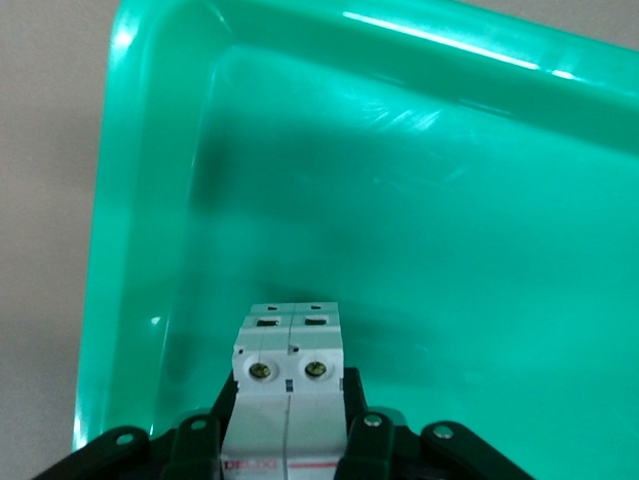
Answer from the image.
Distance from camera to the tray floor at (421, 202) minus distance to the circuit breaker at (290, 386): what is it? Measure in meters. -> The camera's distance to the tray floor at (421, 202) is greater than its distance to the circuit breaker at (290, 386) by 0.030 metres.
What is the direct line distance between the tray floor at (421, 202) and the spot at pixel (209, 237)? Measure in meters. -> Measured point to point, the tray floor at (421, 202) and the spot at pixel (209, 237) are 0.090 metres apart.
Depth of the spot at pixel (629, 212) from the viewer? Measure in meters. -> The camera sees the spot at pixel (629, 212) at a depth of 0.152 metres.
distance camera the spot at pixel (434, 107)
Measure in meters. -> The spot at pixel (434, 107) has a depth from the camera of 0.149 metres.
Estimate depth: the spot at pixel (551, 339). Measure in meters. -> In this image, the depth of the spot at pixel (551, 339) is roughly 0.169 metres.
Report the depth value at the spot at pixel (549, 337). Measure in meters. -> The camera sees the spot at pixel (549, 337) at a depth of 0.169 metres.
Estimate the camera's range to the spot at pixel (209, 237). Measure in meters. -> From the viewpoint of this photo, the spot at pixel (209, 237) is 0.171 metres away.
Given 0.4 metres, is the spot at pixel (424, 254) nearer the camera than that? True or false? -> true
